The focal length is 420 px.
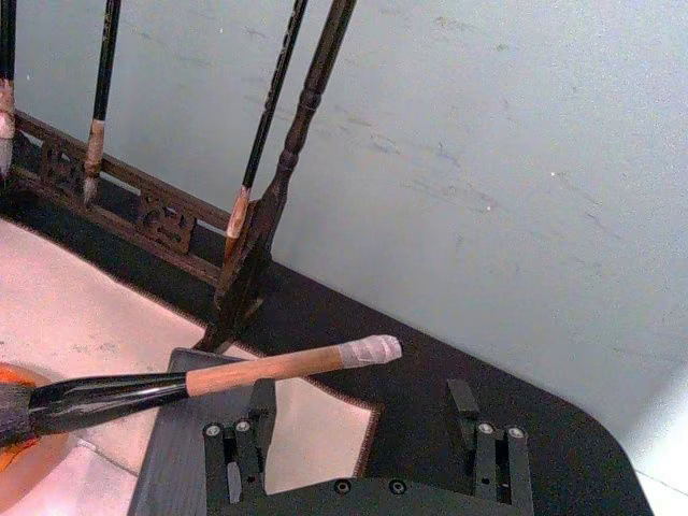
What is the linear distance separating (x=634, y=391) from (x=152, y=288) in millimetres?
493

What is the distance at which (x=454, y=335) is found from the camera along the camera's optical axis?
474 mm

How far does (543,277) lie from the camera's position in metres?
0.425

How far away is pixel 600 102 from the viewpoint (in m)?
0.359

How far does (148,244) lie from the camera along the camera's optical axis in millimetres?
328

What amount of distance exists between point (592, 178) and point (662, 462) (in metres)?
0.330

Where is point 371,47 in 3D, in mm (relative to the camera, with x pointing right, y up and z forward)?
(28, 196, 393)

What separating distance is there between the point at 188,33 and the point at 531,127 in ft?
1.161

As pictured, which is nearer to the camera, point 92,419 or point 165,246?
point 92,419

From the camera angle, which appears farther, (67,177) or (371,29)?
(371,29)

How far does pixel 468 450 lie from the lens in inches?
5.26

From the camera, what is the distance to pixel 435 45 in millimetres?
377

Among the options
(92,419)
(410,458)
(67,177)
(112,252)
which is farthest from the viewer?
(112,252)

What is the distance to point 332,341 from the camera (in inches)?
15.90

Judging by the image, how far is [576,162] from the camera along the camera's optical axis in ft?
1.247

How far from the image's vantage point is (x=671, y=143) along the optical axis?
1.166 feet

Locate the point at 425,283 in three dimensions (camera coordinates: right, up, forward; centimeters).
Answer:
(9.1, -2.7, 46.1)

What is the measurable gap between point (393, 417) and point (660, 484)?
34.9cm

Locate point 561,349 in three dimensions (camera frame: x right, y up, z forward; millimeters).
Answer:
(234, -97, 446)

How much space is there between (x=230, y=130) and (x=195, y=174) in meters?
0.071

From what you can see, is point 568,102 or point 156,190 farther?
point 568,102

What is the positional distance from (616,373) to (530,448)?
0.148m

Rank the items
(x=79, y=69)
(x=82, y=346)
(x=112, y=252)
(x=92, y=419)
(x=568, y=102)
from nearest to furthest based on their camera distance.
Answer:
(x=92, y=419) < (x=82, y=346) < (x=568, y=102) < (x=112, y=252) < (x=79, y=69)
